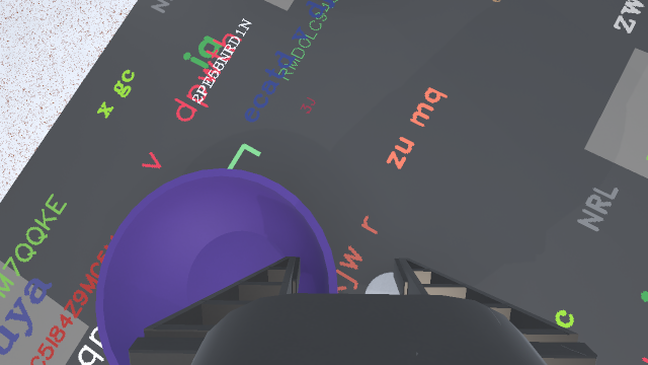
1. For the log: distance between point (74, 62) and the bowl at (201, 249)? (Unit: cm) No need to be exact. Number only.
126
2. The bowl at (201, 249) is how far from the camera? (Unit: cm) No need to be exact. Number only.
17
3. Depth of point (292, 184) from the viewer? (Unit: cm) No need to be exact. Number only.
18
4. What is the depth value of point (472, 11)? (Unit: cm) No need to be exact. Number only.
18
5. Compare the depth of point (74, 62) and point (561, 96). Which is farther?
point (74, 62)
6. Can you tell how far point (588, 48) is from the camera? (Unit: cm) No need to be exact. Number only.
18
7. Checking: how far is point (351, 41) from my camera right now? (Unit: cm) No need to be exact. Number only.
19
